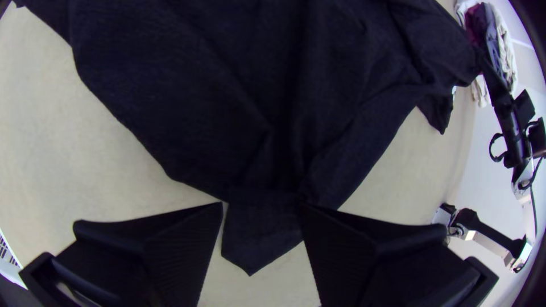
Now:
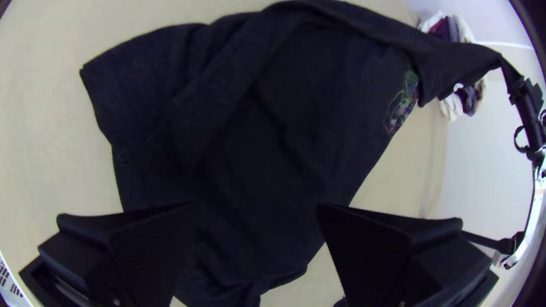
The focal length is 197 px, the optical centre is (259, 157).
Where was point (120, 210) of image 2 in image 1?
[128, 146]
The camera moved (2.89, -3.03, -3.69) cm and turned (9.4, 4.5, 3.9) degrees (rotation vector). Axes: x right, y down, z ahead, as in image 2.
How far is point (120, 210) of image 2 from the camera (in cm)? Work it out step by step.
Same point in image 1: (128, 146)
Lens distortion: too large to triangulate
Depth by eye ~ 13.7 cm
